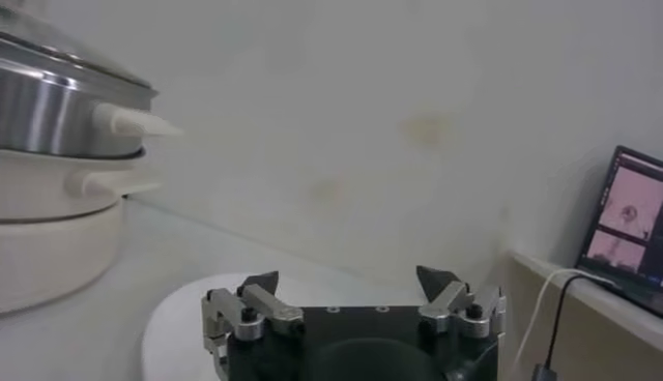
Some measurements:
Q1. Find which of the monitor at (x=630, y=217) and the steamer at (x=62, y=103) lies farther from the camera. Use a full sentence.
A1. From the camera's viewpoint, the farther of the monitor at (x=630, y=217) and the steamer at (x=62, y=103) is the monitor.

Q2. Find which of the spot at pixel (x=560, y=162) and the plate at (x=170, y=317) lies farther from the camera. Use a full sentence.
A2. From the camera's viewpoint, the farther of the spot at pixel (x=560, y=162) and the plate at (x=170, y=317) is the spot at pixel (x=560, y=162).

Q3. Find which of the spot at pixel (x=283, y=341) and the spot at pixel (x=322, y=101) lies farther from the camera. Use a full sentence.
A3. From the camera's viewpoint, the farther of the spot at pixel (x=283, y=341) and the spot at pixel (x=322, y=101) is the spot at pixel (x=322, y=101).

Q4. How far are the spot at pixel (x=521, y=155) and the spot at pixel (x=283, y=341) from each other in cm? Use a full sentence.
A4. The segment joining the spot at pixel (x=521, y=155) and the spot at pixel (x=283, y=341) has a length of 67.8 centimetres.

